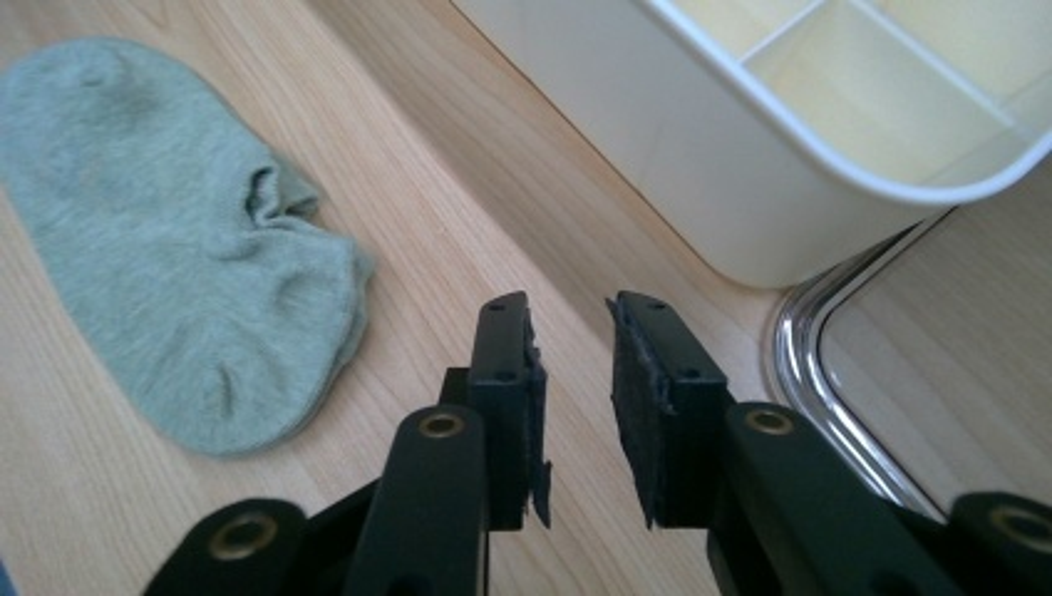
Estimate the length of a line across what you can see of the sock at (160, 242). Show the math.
Physical size ~ 8.2 cm
Opposite edges: (69, 313), (276, 154)
Size in the image = sqrt((276 - 69)**2 + (313 - 154)**2) = 261 px
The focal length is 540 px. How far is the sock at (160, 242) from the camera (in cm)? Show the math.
Depth = focal length * physical size / size in the image = 540 * 8.2 / 261 = 17.0 cm
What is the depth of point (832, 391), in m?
0.164
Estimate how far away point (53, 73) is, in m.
0.176
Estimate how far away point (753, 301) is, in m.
0.173
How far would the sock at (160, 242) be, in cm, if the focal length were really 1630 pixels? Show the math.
Depth = focal length * physical size / size in the image = 1630 * 8.2 / 261 = 51.2 cm
